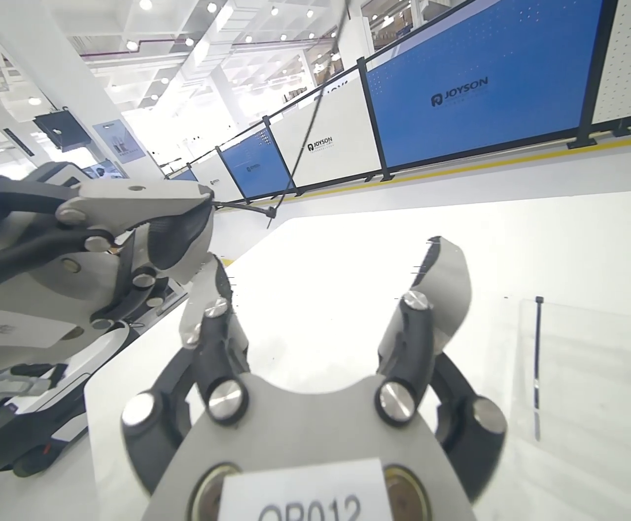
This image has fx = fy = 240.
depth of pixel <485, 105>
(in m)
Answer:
1.74
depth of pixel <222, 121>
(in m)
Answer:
6.45
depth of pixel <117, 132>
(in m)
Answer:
4.43
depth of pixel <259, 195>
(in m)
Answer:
3.63
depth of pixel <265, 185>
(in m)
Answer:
3.41
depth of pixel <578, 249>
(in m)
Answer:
0.26
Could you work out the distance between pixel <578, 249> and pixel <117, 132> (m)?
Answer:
6.54
